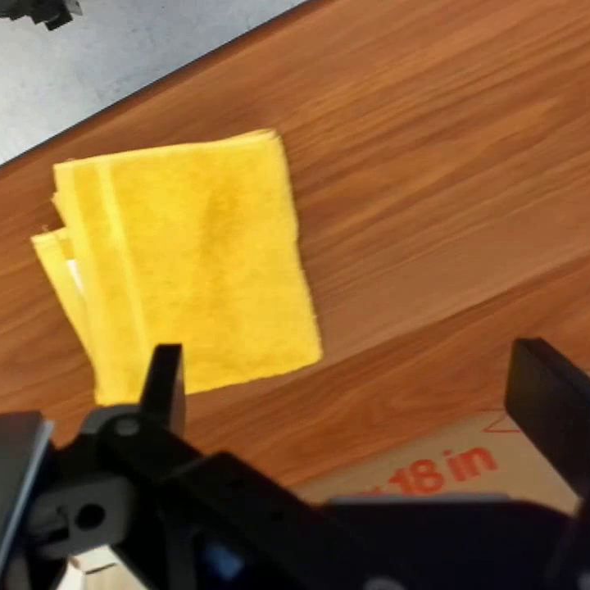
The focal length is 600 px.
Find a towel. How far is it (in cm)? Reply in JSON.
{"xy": [204, 262], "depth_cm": 41.0}
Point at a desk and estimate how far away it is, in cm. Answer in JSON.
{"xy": [458, 180], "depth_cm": 42.4}
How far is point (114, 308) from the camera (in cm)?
41.5
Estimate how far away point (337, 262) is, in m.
0.449
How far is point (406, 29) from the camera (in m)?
0.378
